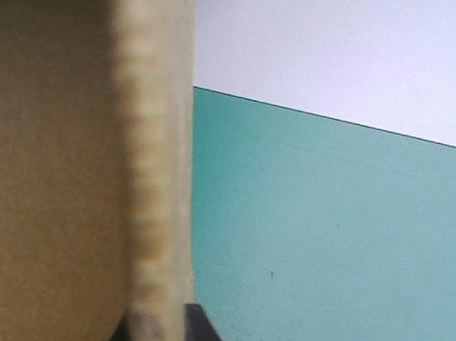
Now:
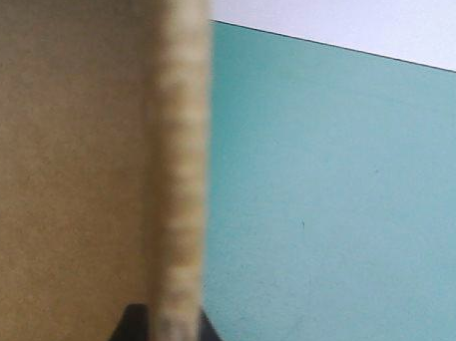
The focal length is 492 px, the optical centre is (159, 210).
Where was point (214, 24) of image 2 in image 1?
[193, 89]
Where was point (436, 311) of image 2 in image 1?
out of view
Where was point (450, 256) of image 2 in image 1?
[407, 305]
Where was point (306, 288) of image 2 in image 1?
[275, 334]
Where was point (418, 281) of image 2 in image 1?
[378, 329]
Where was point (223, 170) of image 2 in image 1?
[199, 222]
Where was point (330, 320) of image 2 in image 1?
out of view
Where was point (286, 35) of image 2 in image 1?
[259, 100]
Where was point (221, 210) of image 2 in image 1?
[196, 259]
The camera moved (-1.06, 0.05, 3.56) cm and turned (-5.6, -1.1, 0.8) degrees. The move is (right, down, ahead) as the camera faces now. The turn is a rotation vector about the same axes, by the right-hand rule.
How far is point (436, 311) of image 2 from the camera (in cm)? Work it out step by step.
Match in image 1: out of view, so can't triangulate
Depth by eye ≈ 41.1 cm
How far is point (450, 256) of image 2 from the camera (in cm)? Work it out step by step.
Match in image 1: (407, 305)
Lens distortion: small
With the camera's turn undone = (407, 305) rotated by (5.6, 1.1, -0.8) degrees = (416, 253)
Parallax in x = 416 − 450 = -34 px
Pixels from centre = 416 − 159 = 257 px
Depth = (focal length × move right − pixels from centre × move ahead) / parallax = (492 × (-1.06) − 257 × 3.56) / (-34) = (-521.52 − 914.92) / (-34) = -1436.44 / (-34) = 42.2 cm
